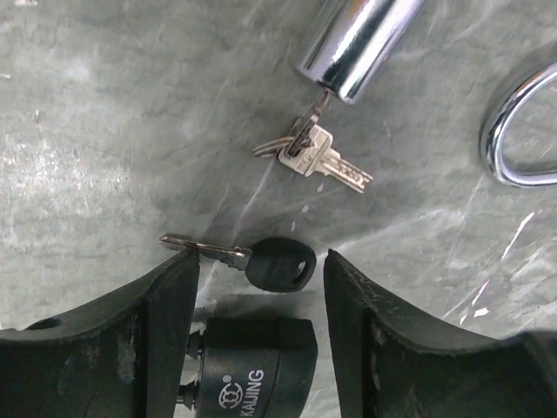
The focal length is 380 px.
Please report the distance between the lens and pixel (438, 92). about 5.4 inches
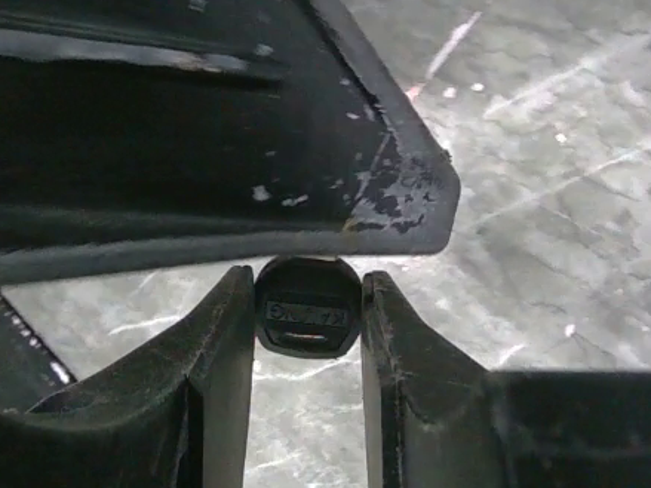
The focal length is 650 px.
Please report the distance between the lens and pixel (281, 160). about 3.3 inches
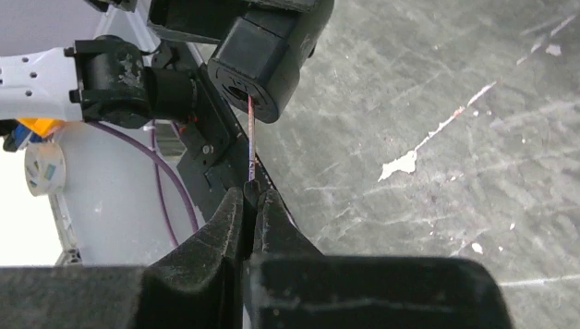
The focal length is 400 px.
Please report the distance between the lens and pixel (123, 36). about 24.7 inches
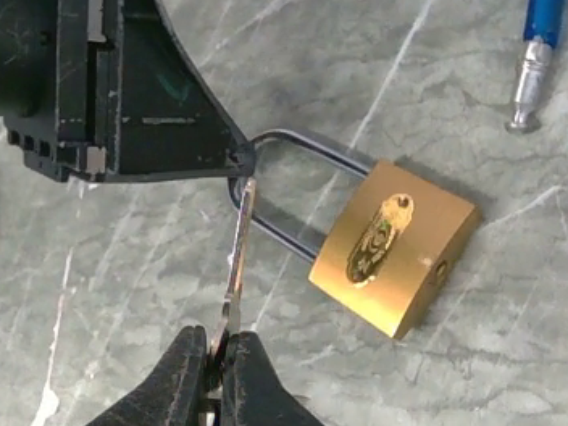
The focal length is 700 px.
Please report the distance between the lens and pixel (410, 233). about 10.3 inches
